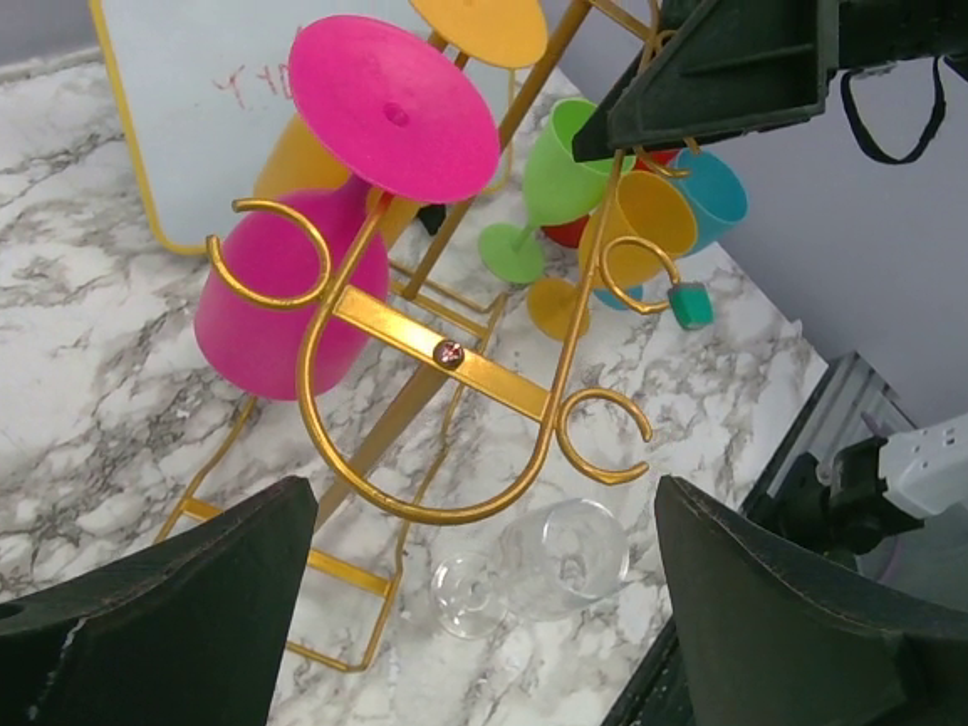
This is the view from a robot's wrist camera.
Input: Along the approach direction, how far is the whiteboard near column 173, row 118 past the fingertips?
a) 54.7cm b) 37.2cm
Output: b) 37.2cm
Input: Camera view: the whiteboard near column 173, row 118 left or right of the gripper?
a) right b) left
Output: b) left
